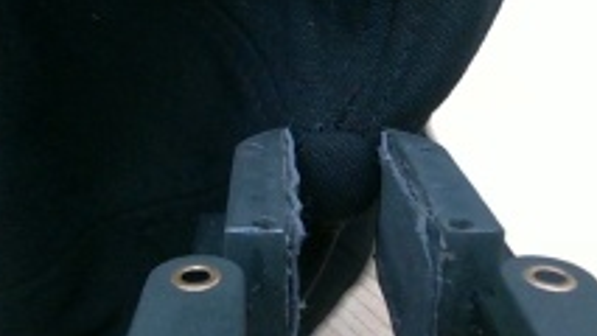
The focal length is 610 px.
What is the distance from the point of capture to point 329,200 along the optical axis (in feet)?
0.334

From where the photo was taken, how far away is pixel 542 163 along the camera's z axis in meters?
0.270

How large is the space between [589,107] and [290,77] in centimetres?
23.2

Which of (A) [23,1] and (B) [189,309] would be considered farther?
(A) [23,1]

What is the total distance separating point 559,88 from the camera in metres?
0.308

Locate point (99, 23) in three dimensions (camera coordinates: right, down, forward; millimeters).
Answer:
(-37, -27, 111)

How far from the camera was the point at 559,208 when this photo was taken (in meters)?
0.252

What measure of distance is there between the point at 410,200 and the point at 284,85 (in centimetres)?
4.1

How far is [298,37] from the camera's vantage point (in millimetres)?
112

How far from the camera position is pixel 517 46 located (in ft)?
1.100

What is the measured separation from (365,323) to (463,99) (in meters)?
0.137

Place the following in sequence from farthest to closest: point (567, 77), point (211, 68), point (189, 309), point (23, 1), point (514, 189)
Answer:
point (567, 77) > point (514, 189) > point (211, 68) > point (23, 1) > point (189, 309)

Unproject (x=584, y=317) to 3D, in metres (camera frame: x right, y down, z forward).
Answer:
(0.028, 0.015, 0.062)

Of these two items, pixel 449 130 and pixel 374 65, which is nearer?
pixel 374 65

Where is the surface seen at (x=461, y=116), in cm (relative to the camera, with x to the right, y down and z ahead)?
(7.8, -2.5, 29.5)

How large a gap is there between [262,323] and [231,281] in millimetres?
13

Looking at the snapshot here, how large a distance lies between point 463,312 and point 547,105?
249 millimetres

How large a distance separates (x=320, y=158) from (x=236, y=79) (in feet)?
0.090

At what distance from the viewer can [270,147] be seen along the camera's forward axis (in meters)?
0.098

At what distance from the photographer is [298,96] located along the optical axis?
11.5cm

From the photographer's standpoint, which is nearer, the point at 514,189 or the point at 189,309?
the point at 189,309

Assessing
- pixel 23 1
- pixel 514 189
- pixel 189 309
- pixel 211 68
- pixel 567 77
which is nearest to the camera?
pixel 189 309

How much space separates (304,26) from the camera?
11.1cm
